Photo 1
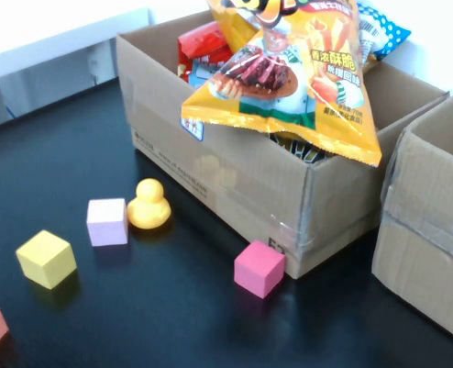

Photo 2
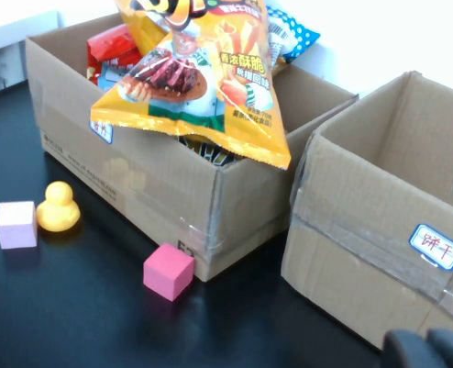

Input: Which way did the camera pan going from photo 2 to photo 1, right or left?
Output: left
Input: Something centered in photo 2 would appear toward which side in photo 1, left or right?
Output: right
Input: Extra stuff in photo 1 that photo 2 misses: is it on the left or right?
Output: left
